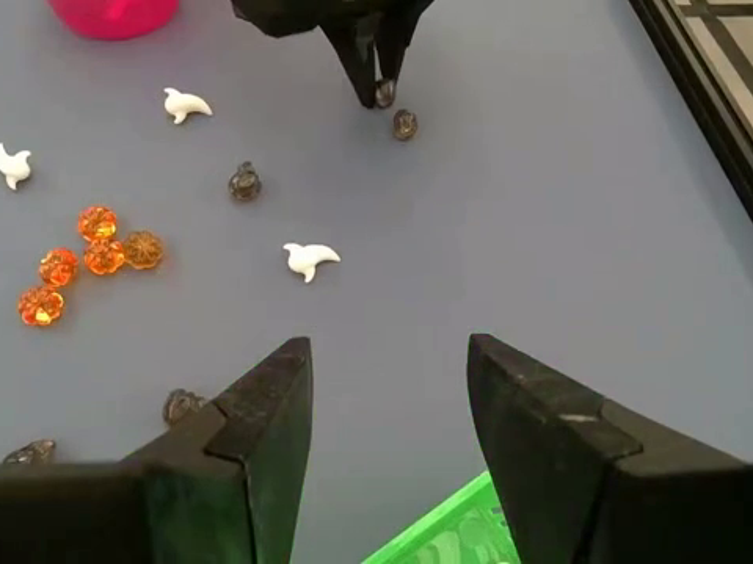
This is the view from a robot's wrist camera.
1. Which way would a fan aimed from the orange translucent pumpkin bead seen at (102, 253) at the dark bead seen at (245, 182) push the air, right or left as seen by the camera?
right
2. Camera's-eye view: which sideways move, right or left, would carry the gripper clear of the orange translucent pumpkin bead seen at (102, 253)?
right
